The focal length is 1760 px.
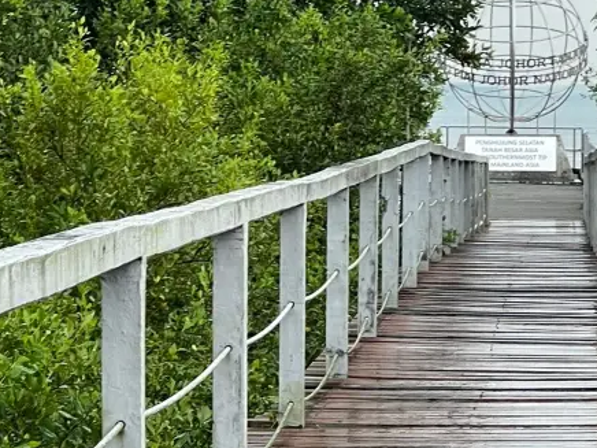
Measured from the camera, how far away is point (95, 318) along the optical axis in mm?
10110

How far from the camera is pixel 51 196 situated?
12.8m

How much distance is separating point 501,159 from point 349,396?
3094 cm

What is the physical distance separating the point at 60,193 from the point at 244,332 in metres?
7.95

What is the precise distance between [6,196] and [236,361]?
8050 mm

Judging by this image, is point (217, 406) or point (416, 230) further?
point (416, 230)

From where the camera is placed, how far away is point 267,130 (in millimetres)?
15812

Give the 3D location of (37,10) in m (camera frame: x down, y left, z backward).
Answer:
(-1.97, 2.41, -16.48)

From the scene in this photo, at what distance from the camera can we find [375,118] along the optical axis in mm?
15518

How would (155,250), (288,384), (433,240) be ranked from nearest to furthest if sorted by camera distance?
1. (155,250)
2. (288,384)
3. (433,240)

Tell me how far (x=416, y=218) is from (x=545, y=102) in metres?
35.0

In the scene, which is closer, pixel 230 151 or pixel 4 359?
pixel 4 359

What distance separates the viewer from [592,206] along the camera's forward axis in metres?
18.4

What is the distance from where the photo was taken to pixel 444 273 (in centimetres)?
1378

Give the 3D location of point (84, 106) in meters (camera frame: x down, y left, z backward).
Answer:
(-0.84, 1.53, -12.70)

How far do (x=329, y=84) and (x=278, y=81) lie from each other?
130 cm

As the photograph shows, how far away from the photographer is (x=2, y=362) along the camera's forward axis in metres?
7.52

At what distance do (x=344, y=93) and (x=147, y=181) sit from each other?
127 inches

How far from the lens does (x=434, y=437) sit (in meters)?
6.56

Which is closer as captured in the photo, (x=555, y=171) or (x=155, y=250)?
(x=155, y=250)

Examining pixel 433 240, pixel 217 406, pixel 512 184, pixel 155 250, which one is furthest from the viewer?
pixel 512 184

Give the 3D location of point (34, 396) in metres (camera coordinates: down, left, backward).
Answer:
(0.76, 1.15, -7.72)

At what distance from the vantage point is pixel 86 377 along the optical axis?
884 centimetres
